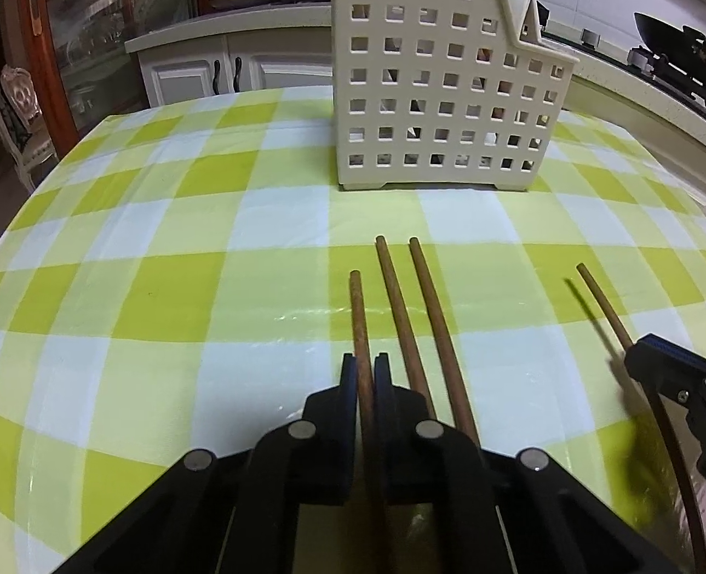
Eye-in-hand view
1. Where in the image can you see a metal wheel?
Not in this picture.
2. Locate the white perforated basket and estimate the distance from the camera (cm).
<440, 86>, 16 cm
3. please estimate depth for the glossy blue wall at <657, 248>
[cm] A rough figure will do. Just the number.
No glossy blue wall in this image.
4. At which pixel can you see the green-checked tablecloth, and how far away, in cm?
<147, 306>, 15 cm
